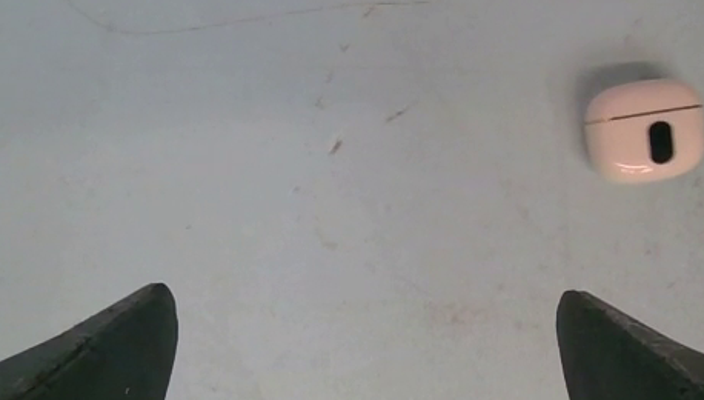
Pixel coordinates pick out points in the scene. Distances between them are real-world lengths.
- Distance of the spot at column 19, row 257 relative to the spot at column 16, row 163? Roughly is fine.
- 4 cm
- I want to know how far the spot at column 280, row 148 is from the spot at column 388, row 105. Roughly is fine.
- 5 cm
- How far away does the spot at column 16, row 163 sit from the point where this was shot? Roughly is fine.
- 29 cm
